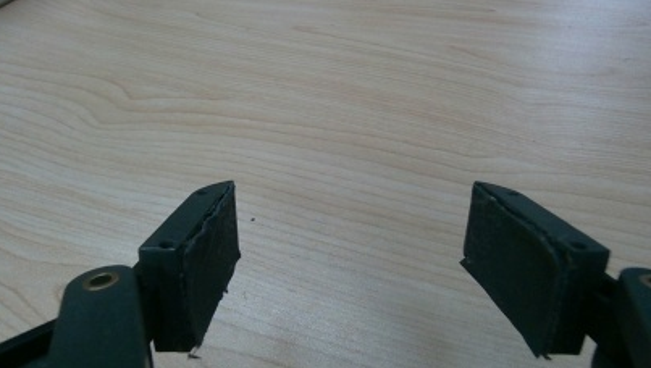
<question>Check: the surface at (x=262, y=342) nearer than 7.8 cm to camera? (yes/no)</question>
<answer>No.</answer>
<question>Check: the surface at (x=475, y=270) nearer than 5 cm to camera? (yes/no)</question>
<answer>No.</answer>
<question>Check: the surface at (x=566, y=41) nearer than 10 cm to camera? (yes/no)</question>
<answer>No.</answer>
